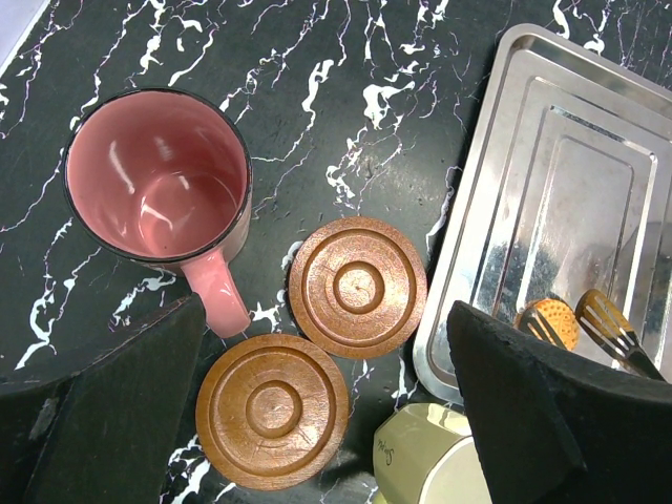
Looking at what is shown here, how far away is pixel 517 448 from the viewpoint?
0.312 feet

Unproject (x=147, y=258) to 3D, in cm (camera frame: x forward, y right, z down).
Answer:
(18.8, -8.3, 0.2)

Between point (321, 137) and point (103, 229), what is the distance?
0.629ft

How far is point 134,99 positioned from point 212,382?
0.616 feet

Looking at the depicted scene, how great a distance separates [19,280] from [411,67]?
1.144 feet

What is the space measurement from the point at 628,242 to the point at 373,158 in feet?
0.84

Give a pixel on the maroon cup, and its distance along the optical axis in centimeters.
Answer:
[158, 173], 28.5 centimeters

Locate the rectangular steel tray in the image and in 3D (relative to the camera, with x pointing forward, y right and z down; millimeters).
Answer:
(504,210), at (360, 155, -39)

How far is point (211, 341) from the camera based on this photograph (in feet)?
0.99

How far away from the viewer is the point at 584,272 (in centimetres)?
36.9

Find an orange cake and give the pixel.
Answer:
(549, 320)

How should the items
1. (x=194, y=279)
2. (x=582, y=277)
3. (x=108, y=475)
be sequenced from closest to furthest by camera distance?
(x=108, y=475), (x=194, y=279), (x=582, y=277)

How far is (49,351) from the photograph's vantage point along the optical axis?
0.28m

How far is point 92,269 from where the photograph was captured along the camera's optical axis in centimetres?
29.1

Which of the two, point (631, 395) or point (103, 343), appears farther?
point (103, 343)

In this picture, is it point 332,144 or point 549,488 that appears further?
point 332,144

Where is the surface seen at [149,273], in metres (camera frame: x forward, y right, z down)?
(0.298, -0.130, 0.014)

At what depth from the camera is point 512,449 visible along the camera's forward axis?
3.81 inches

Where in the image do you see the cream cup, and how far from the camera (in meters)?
[420, 462], 0.220 meters

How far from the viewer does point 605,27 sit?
408mm

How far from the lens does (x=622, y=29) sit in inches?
16.22
